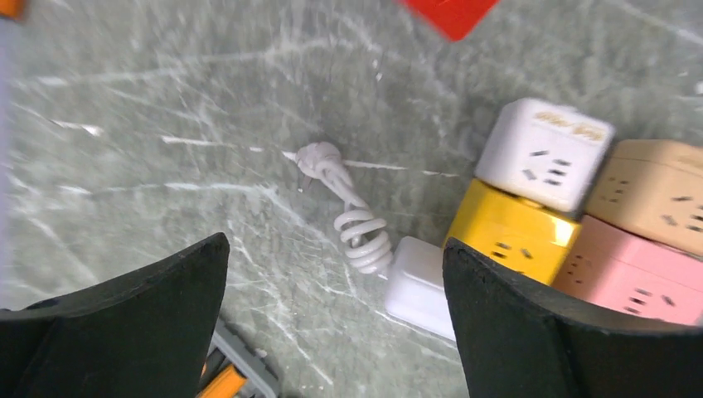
(1) Seen through the front of a slide of this image, which side holds the white plug near (x=548, y=143), right or left?
Solution: right
(2) Relative to the gripper in the camera image, which side does the yellow cube plug near (x=518, y=232) leave unoccupied, left or right?
Solution: left
(3) If you read the image row by row starting at the top edge, which of the yellow cube plug near (x=518, y=232) or the white plug near (x=548, y=143) comes up first?
Solution: the white plug
(4) If you faced the camera, which of your ears, left or right, would be nearer to the white plug near (x=548, y=143)?
Solution: left
(5) Using top-left origin pixel coordinates, which of the yellow cube plug near (x=518, y=232) or the white plug near (x=548, y=143) has the minimum vertical coordinate?
Solution: the white plug
